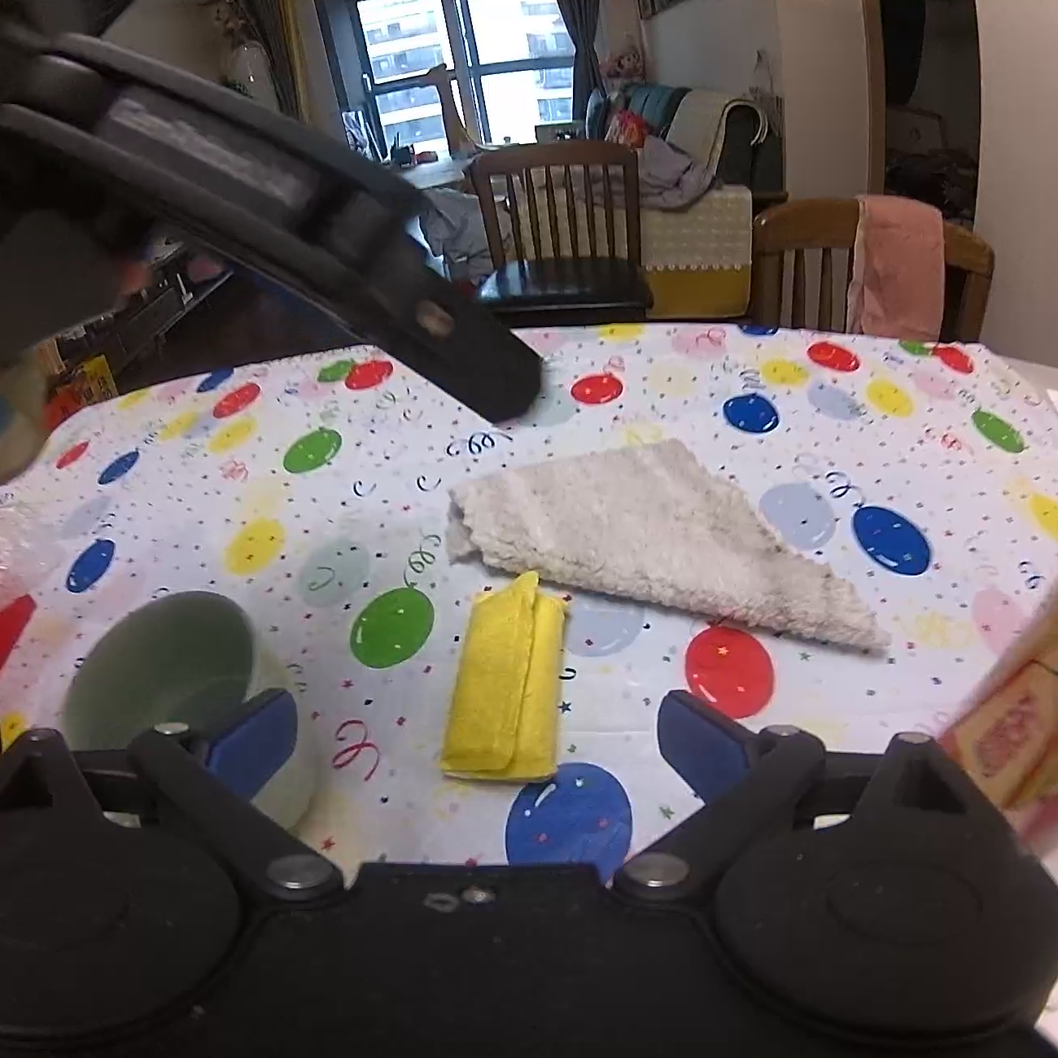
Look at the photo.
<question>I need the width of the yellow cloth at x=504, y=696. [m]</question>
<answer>A grasp on the yellow cloth at x=504, y=696 requires a jaw opening of about 0.040m.</answer>
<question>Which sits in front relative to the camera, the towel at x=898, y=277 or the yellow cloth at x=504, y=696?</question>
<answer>When the towel at x=898, y=277 and the yellow cloth at x=504, y=696 are compared by distance to the camera, the closer is the yellow cloth.</answer>
